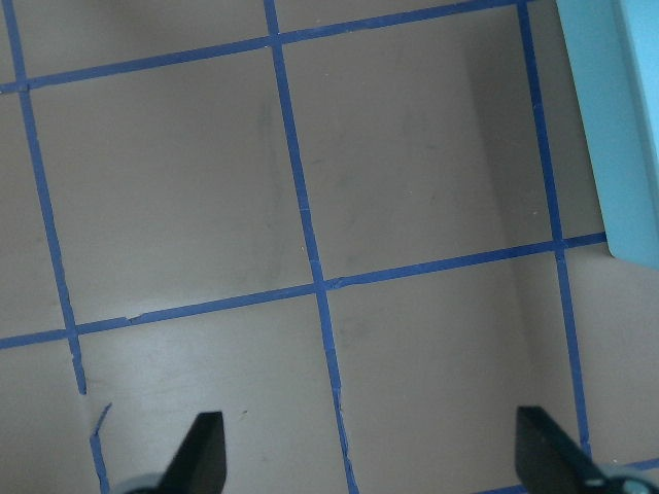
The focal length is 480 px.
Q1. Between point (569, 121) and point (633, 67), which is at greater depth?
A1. Of point (569, 121) and point (633, 67), the one farther from the camera is point (569, 121).

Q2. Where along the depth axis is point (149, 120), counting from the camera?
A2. Looking through the camera, point (149, 120) is about 0.457 m away.

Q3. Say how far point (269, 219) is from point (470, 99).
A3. The distance separating point (269, 219) and point (470, 99) is roughly 0.226 m.

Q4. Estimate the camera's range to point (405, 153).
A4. Measured from the camera, point (405, 153) is 0.464 m away.

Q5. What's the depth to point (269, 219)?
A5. Along the camera's viewing axis, point (269, 219) is 0.466 m out.

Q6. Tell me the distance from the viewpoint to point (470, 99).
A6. The depth of point (470, 99) is 0.462 m.

